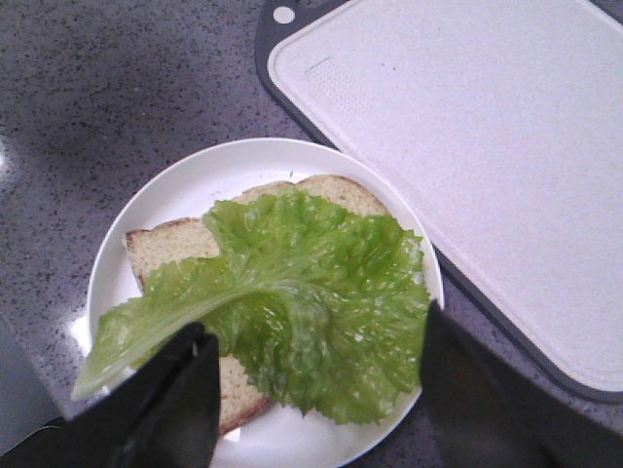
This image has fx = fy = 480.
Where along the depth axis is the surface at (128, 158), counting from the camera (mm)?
298
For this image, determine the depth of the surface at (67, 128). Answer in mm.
304
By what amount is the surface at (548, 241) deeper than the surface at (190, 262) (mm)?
52
